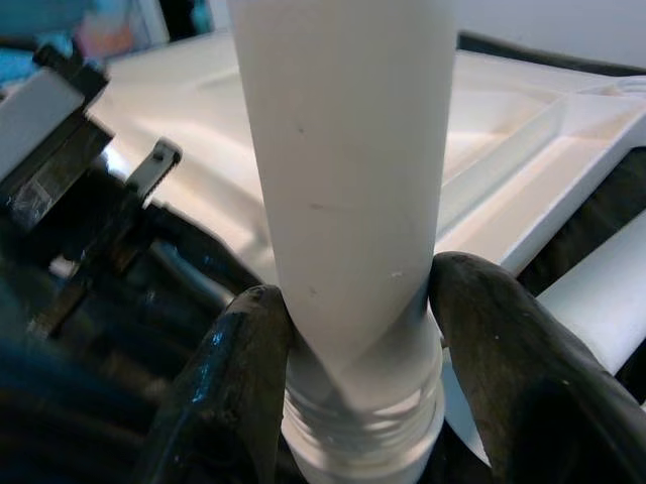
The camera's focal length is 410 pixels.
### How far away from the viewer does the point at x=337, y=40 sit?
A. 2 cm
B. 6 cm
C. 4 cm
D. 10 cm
B.

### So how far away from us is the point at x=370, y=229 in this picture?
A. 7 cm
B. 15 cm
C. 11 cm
A.

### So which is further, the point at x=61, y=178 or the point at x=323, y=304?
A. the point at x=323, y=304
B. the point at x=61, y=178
B.

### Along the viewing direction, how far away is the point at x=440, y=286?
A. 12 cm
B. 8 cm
B.

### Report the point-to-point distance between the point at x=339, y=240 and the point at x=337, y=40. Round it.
3 cm

